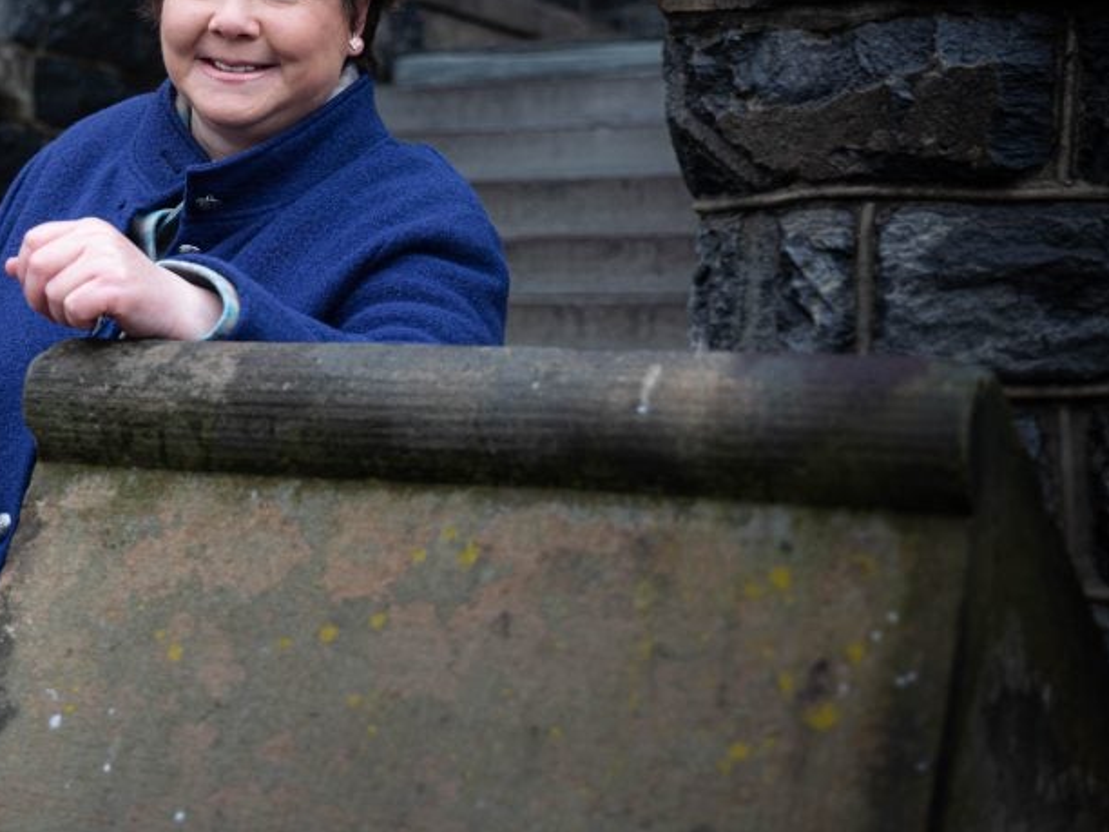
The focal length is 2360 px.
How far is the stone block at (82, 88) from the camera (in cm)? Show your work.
Opposite edges: (34, 70), (147, 83)
Actual size ≈ 32.3 cm
Size in pixels = √((147 - 34)² + (83 - 70)²) = 114 px
Depth = focal length · actual size / size in pixels = 2360 · 32.3 / 114 = 668.7 cm
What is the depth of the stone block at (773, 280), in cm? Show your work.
Opposite edges: (692, 280), (856, 280)
Actual size ≈ 19.5 cm
Size in pixels = 856 - 692 = 164 px
Depth = focal length · actual size / size in pixels = 2360 · 19.5 / 164 = 280.6 cm
